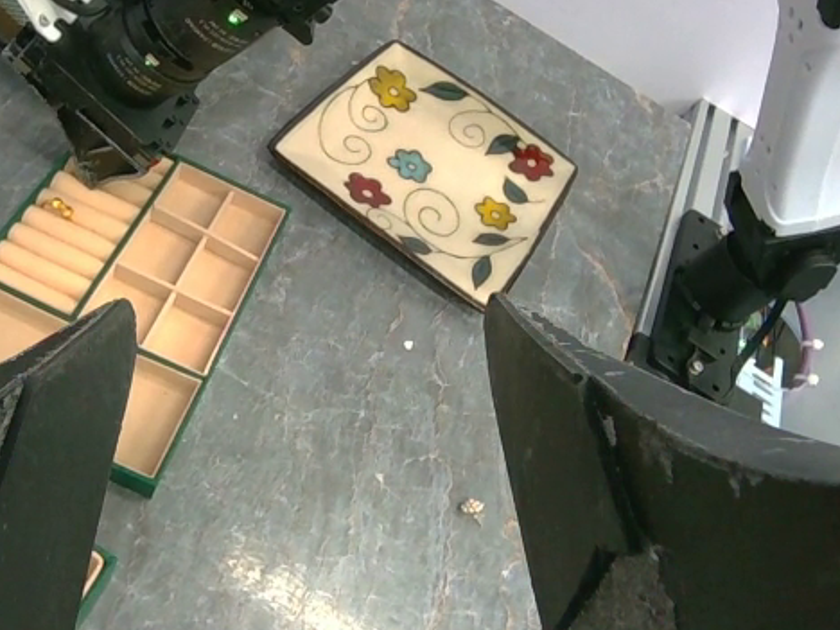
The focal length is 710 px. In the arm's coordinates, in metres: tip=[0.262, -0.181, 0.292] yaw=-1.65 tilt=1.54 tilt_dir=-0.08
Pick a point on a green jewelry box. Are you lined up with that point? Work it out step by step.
Green jewelry box: pixel (175, 241)
Spot straight below the gripper: (179, 583)
Gap right in the image ≈ -0.029 m
Gap up in the image ≈ 0.209 m
Image right, in the arm's axes = (cos(yaw), sin(yaw)) = (cos(-1.65), sin(-1.65)) = (-0.079, -0.997)
Image up, in the arm's axes = (-sin(yaw), cos(yaw)) = (0.997, -0.079)
Move = gap right × image right + gap up × image up = -0.029 × (-0.079, -0.997) + 0.209 × (0.997, -0.079) = (0.211, 0.012) m
Goal = tip + move = (0.262, -0.181) + (0.211, 0.012) = (0.473, -0.169) m
Distance to move = √(0.211² + 0.012²) = 0.211 m
Lined up (within 0.02 m)? 0.211 ≥ 0.02, so no
